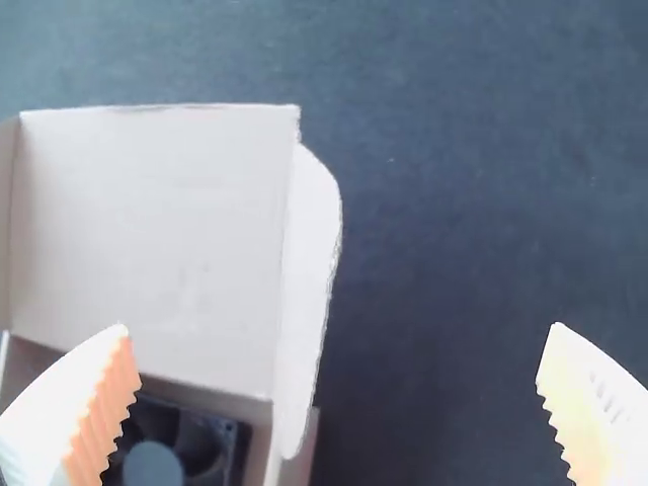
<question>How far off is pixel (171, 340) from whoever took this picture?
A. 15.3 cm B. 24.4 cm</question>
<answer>B. 24.4 cm</answer>
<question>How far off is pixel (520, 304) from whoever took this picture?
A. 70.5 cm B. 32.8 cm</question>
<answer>B. 32.8 cm</answer>
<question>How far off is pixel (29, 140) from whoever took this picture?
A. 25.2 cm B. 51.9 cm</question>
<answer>A. 25.2 cm</answer>
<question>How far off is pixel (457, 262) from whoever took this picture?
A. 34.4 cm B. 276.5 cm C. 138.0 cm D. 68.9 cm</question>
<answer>A. 34.4 cm</answer>
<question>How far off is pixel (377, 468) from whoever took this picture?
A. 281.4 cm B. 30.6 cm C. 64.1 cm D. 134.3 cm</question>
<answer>B. 30.6 cm</answer>
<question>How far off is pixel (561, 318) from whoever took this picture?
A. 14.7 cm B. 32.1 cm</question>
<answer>B. 32.1 cm</answer>
